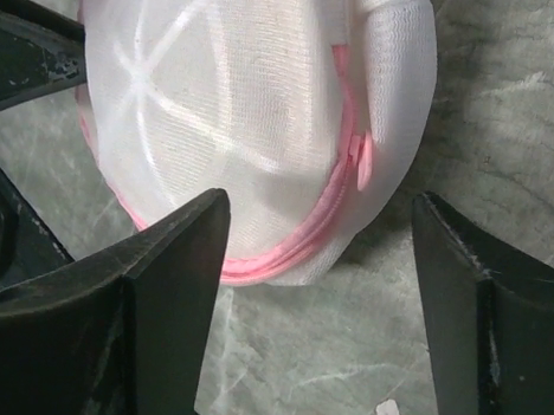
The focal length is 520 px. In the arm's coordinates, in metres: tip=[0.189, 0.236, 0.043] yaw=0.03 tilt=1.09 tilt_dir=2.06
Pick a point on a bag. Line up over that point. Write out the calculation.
Bag: pixel (256, 95)
Spot straight below the gripper: (321, 201)
Gap right in the image ~ -0.009 m
Gap up in the image ~ 0.030 m
Image right, in the arm's axes = (cos(yaw), sin(yaw)) = (cos(0.03), sin(0.03)) = (1.000, 0.030)
Image up, in the arm's axes = (-sin(yaw), cos(yaw)) = (-0.030, 1.000)
Move = gap right * image right + gap up * image up = -0.009 * (1.000, 0.030) + 0.030 * (-0.030, 1.000) = (-0.010, 0.030) m
New position = tip + move = (0.189, 0.236) + (-0.010, 0.030) = (0.179, 0.266) m
Length of the move = sqrt((-0.010)**2 + 0.030**2) = 0.032 m
Lined up before the move (within 0.02 m)? 0.032 >= 0.02, so no
